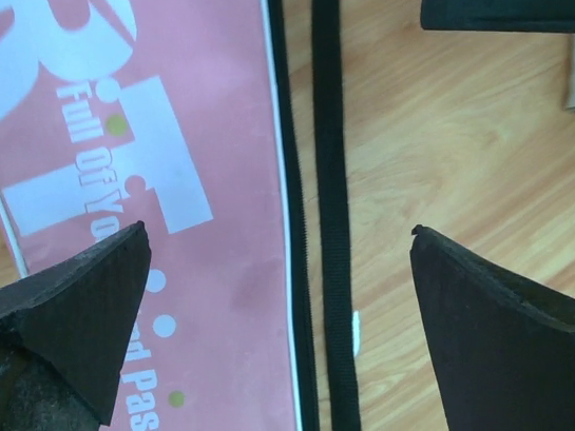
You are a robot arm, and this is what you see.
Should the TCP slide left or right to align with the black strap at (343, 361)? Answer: right
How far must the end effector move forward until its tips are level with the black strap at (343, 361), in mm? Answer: 11
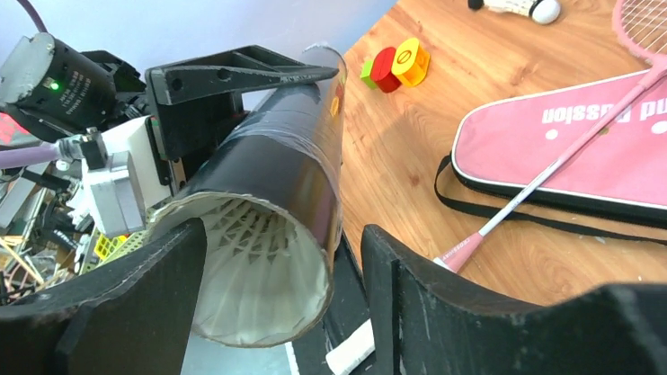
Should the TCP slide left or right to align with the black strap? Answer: right
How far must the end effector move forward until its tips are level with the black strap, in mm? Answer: 148
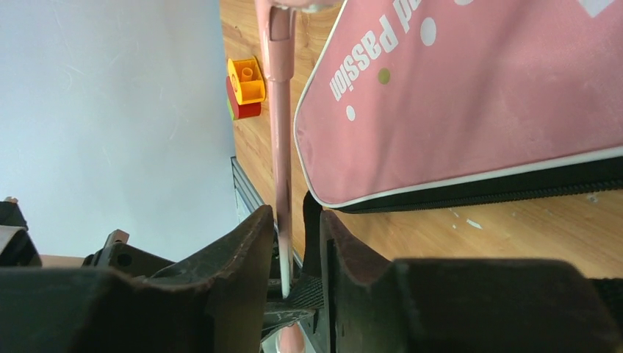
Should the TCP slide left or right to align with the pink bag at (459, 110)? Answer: right
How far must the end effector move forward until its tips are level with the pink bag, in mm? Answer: 28
